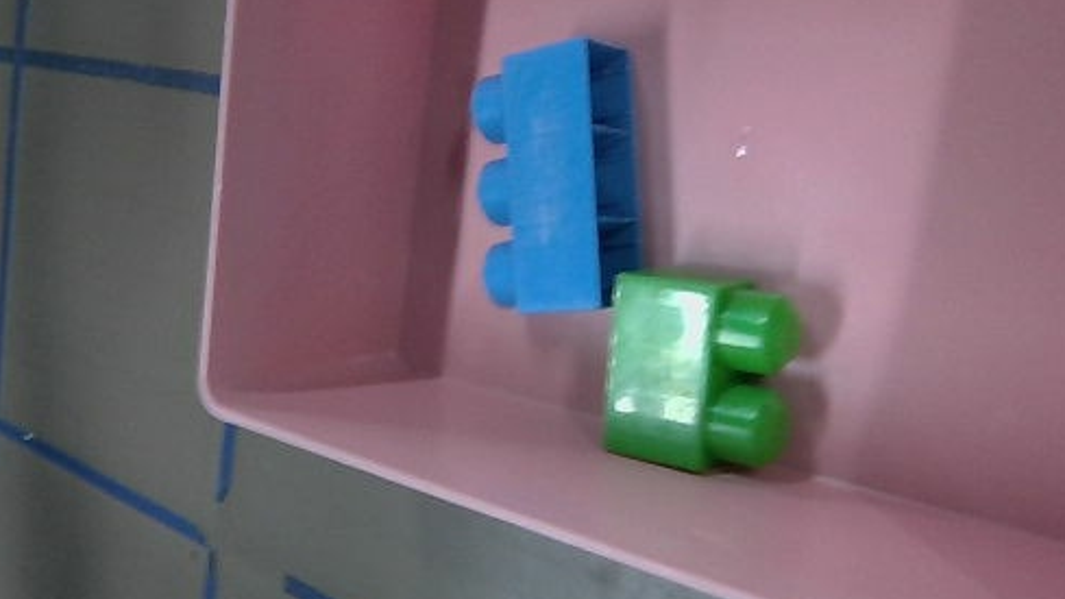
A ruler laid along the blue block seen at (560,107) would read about 9.3 cm.
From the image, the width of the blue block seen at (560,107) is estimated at 5.9 cm.
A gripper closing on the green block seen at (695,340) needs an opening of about 5.1 cm.
